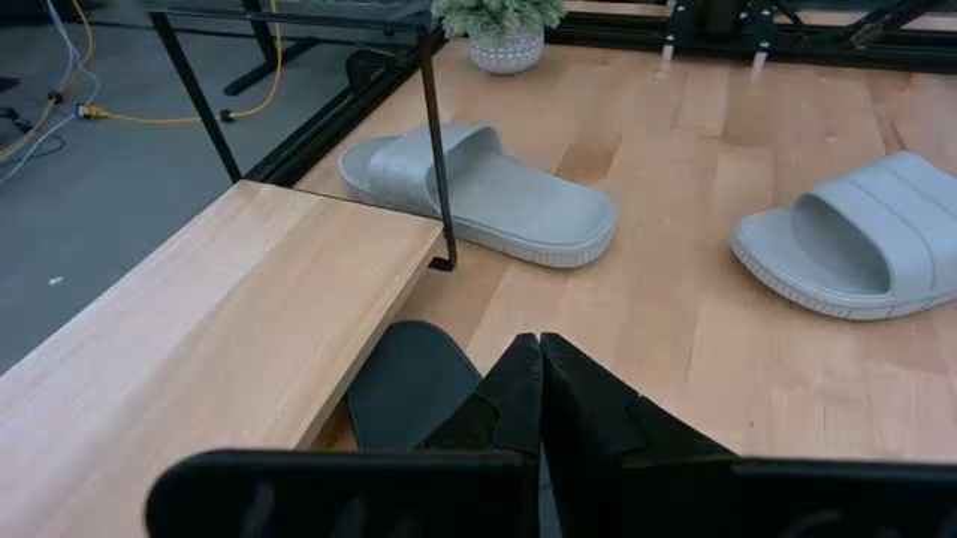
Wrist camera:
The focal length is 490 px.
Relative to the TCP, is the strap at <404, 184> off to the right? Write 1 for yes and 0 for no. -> 0
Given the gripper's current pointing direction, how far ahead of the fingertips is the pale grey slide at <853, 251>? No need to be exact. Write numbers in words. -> twenty-one centimetres
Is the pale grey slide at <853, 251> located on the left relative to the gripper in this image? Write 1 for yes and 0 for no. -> 0
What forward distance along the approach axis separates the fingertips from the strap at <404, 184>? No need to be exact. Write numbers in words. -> twenty-nine centimetres
